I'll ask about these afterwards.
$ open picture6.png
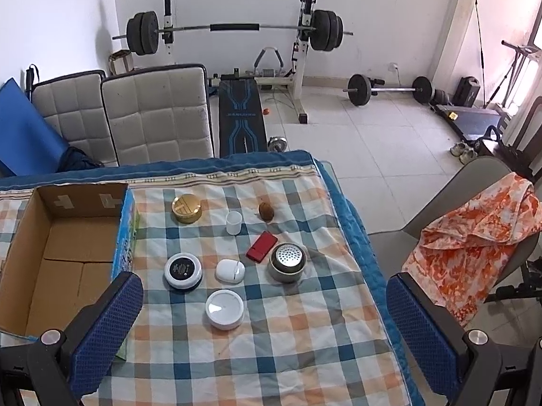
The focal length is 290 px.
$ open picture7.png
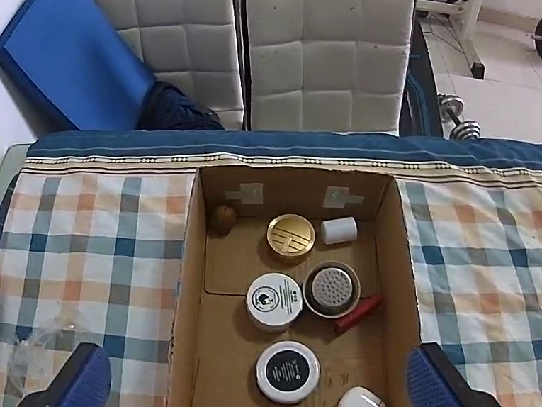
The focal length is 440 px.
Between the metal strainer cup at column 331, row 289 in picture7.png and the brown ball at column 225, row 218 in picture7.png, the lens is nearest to the metal strainer cup.
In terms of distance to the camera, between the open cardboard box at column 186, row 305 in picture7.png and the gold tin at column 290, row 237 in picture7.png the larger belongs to the gold tin.
